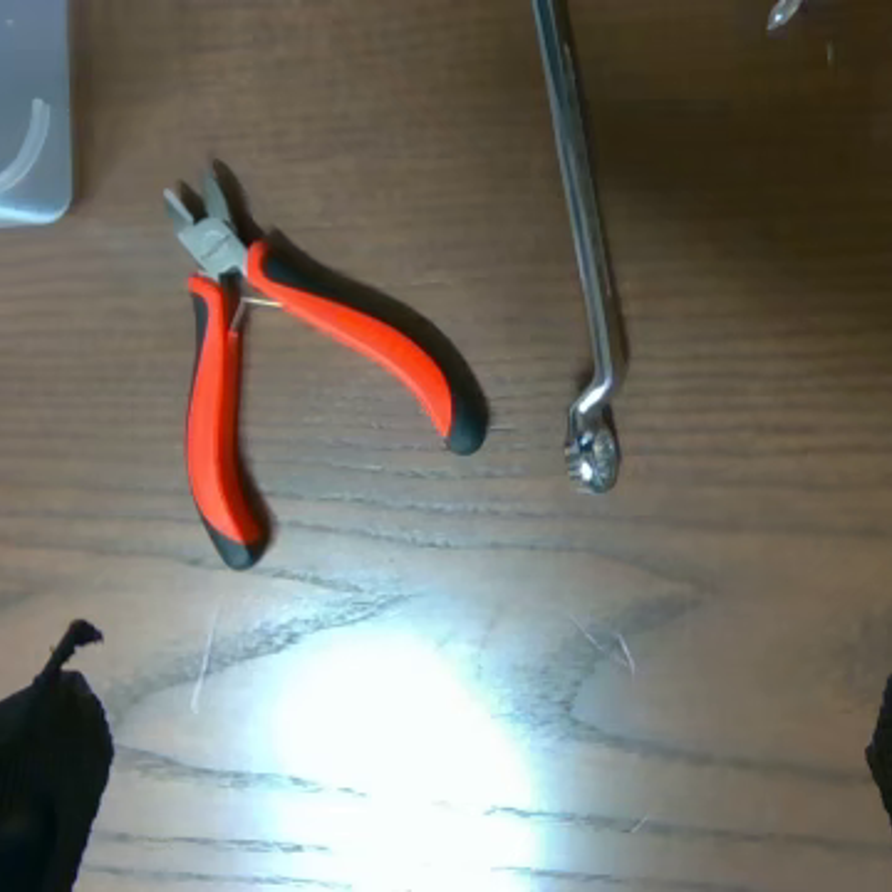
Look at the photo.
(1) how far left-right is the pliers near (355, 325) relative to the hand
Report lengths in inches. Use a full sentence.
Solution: Measured left/right from the fingertips, the pliers near (355, 325) sits 1.4 inches to the left.
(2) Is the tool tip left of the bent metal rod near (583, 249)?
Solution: yep
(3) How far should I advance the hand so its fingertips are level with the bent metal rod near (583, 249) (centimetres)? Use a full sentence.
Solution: For the fingertips to be even with the bent metal rod near (583, 249), the arm must advance 14.7 centimetres.
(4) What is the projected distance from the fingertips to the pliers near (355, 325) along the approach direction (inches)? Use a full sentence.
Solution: The approach-axis offset between the TCP and the pliers near (355, 325) is 5.3 inches.
